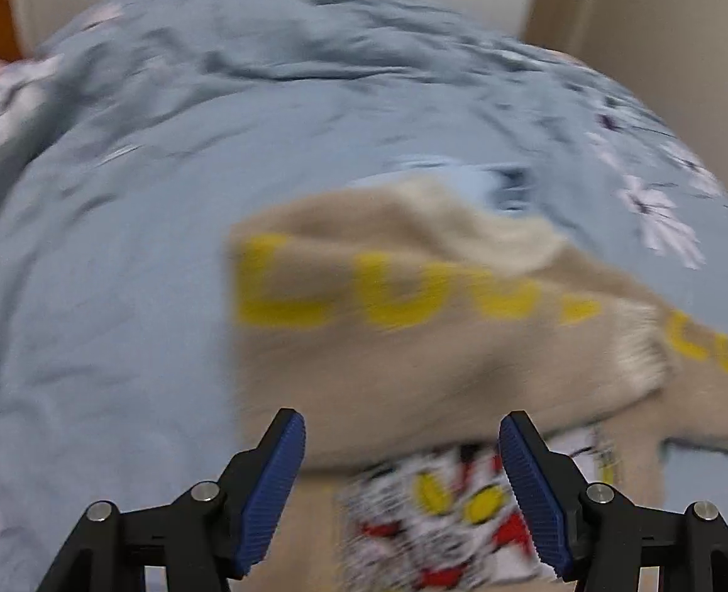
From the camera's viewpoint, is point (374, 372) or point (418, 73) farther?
point (418, 73)

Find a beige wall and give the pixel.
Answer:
(706,59)

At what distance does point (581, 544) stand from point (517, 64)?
0.874 meters

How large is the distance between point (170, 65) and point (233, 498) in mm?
623

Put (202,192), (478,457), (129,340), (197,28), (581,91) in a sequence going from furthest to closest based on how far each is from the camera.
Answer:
1. (581,91)
2. (197,28)
3. (202,192)
4. (129,340)
5. (478,457)

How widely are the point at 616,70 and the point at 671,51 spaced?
0.556 meters

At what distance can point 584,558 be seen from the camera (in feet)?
0.175

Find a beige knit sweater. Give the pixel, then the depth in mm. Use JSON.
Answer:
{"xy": [423, 367], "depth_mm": 218}

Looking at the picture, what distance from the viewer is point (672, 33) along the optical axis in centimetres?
131.7

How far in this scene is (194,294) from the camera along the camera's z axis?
0.306 meters

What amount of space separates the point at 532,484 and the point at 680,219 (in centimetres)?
63.6

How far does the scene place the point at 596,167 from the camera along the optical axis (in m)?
0.435

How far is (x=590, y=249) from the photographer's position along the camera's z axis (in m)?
0.350

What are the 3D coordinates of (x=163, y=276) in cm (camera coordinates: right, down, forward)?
(-18.0, -1.8, 31.4)

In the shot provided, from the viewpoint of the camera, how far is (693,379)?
0.906 ft

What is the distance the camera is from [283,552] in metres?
0.201

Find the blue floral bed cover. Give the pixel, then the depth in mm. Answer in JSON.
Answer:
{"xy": [140, 223], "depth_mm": 348}

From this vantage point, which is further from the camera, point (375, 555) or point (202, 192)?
point (202, 192)

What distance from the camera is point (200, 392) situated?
0.258 m

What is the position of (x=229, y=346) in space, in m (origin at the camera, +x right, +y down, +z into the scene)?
(-0.103, 0.038, 0.282)
